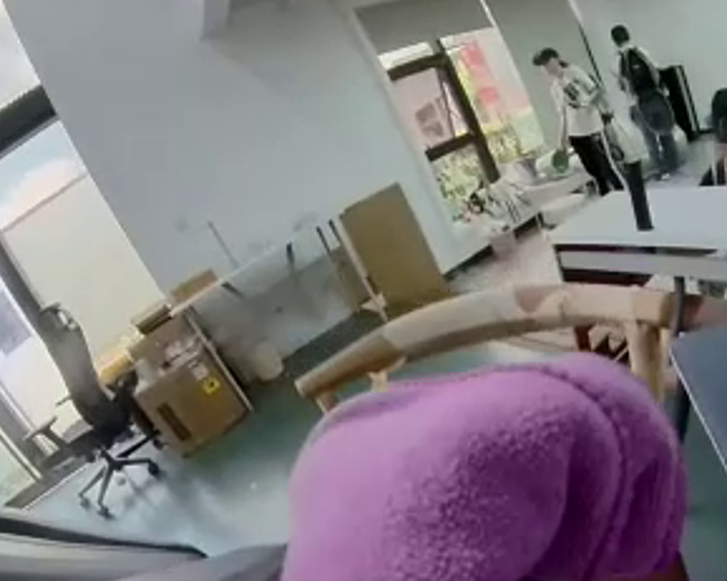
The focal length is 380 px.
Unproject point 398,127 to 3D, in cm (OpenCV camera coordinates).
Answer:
(29.5, -135.7, 314.3)

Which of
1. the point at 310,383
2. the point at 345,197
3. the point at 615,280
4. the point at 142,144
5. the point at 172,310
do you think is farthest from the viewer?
the point at 345,197

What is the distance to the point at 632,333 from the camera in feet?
0.92

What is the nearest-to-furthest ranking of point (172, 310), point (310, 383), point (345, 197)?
1. point (310, 383)
2. point (172, 310)
3. point (345, 197)

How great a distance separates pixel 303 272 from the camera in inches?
105.13

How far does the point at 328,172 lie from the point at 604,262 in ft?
7.53

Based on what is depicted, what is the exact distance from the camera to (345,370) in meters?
0.42

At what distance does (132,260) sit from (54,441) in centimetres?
146.5

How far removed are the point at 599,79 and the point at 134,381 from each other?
237.52 inches

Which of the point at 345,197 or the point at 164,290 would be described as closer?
the point at 164,290

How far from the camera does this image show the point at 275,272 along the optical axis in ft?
8.52

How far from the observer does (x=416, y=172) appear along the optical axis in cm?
321.9

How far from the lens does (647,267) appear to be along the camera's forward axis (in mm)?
855

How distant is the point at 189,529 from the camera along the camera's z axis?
1295 mm

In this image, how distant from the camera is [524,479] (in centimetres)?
5.8

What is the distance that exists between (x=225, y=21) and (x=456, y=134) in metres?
2.25

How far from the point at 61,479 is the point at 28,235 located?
6.512 feet

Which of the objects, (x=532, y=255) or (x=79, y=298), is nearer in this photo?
(x=79, y=298)

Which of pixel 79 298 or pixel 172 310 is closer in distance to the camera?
pixel 172 310

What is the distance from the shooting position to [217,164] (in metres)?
2.59

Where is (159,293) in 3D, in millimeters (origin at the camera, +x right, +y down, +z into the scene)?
(-1514, -23, 2641)

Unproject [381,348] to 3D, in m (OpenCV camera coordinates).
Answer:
(0.020, 0.063, 0.418)

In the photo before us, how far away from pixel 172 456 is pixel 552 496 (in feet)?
7.95
